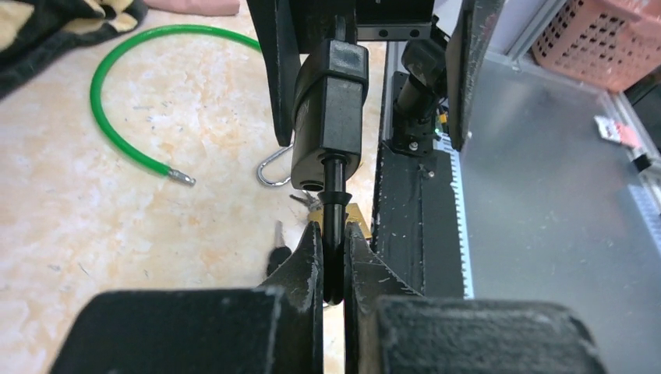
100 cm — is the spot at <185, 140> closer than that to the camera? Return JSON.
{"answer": true}

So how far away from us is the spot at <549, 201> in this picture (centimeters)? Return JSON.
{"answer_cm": 53.4}

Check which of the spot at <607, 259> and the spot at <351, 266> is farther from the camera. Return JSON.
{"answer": "spot at <607, 259>"}

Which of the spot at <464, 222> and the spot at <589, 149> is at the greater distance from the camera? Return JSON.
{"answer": "spot at <589, 149>"}

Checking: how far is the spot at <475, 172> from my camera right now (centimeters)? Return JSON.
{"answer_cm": 52.9}

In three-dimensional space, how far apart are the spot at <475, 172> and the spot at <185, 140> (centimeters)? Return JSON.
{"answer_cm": 42.7}

